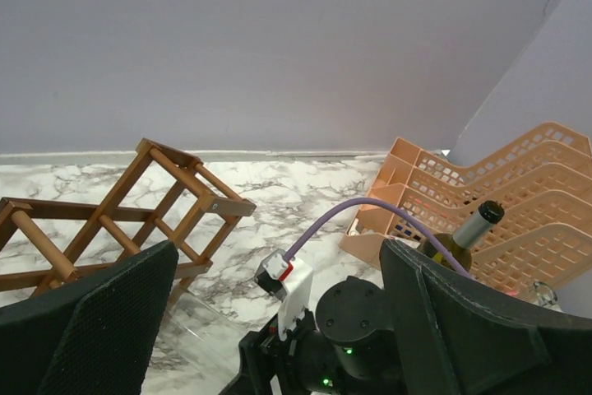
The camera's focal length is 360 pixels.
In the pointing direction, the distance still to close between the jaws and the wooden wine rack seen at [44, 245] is four inches.
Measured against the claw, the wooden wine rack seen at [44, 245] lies left.
